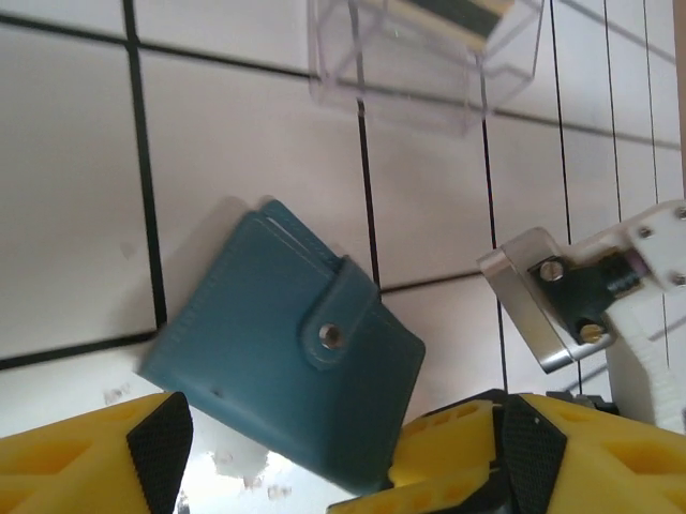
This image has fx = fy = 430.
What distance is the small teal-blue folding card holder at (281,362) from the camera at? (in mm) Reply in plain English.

In this image, the depth of the small teal-blue folding card holder at (281,362) is roughly 153 millimeters.

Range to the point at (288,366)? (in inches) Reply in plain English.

Along the camera's viewing axis, the point at (288,366) is 6.1 inches out.

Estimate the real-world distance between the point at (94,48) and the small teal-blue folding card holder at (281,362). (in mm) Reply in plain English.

The estimated distance from the small teal-blue folding card holder at (281,362) to the point at (94,48) is 122 millimeters.

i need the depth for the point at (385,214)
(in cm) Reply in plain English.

In camera coordinates, the point at (385,214) has a depth of 21.1 centimeters.

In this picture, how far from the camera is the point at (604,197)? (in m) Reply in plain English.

From where the picture was taken, the point at (604,197) is about 0.365 meters away.

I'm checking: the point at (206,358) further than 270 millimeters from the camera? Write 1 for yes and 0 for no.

0

